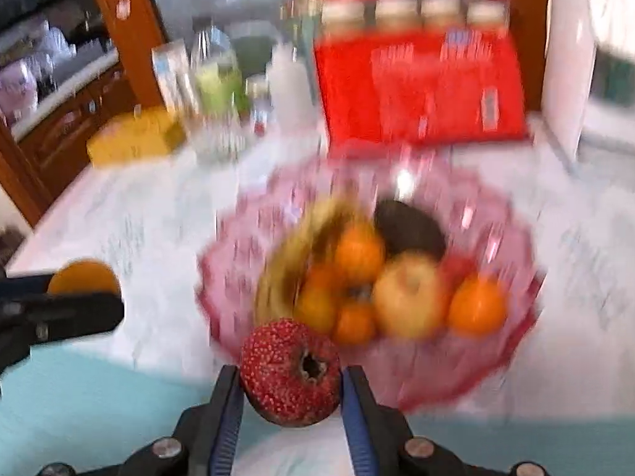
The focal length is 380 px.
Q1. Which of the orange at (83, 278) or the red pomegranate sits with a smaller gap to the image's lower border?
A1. the red pomegranate

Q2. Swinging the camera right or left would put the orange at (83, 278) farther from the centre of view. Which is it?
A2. right

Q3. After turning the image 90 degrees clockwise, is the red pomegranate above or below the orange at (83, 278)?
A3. below

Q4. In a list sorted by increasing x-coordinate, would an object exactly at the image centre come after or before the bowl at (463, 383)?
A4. before

